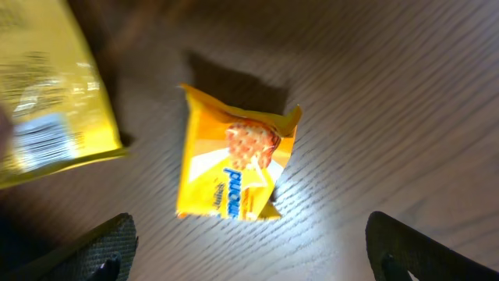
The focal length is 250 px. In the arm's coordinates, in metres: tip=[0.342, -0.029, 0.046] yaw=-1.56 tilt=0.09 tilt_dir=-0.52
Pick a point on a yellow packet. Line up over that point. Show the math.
Yellow packet: pixel (239, 140)
Spot straight below the gripper: (243, 186)
Gap right in the picture ≈ -0.002 m
Gap up in the picture ≈ 0.025 m
Picture right, in the arm's axes = (cos(yaw), sin(yaw)) = (cos(-1.56), sin(-1.56)) = (0.011, -1.000)
Picture up, in the arm's axes = (-sin(yaw), cos(yaw)) = (1.000, 0.011)
Move = gap right × picture right + gap up × picture up = -0.002 × (0.011, -1.000) + 0.025 × (1.000, 0.011) = (0.025, 0.002) m
New position = tip + move = (0.342, -0.029) + (0.025, 0.002) = (0.367, -0.027) m
Length of the move = √(0.025² + 0.002²) = 0.025 m
Lined up before the move (within 0.02 m)? 0.025 ≥ 0.02, so no
